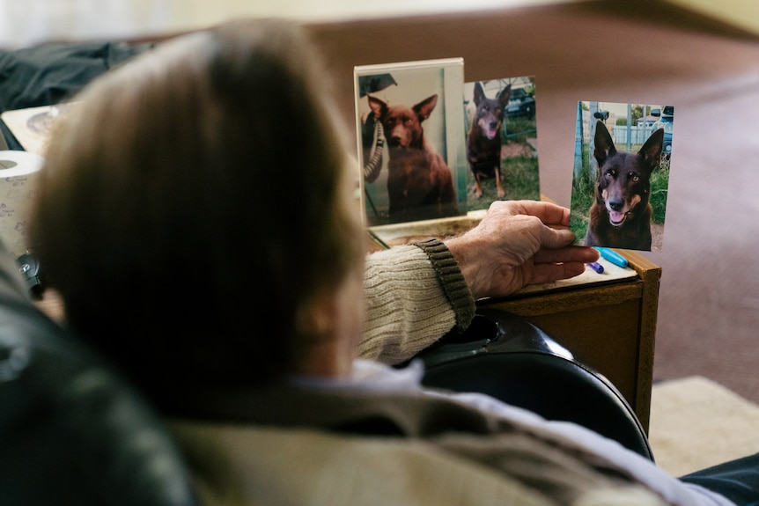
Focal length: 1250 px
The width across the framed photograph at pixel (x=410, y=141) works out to 0.1 metres.
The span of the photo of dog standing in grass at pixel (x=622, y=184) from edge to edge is 0.1 metres.
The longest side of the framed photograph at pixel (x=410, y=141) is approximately 0.2 metres.
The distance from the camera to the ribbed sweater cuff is 1.2 metres.
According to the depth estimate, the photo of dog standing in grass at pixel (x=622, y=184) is 1.2 metres from the camera.
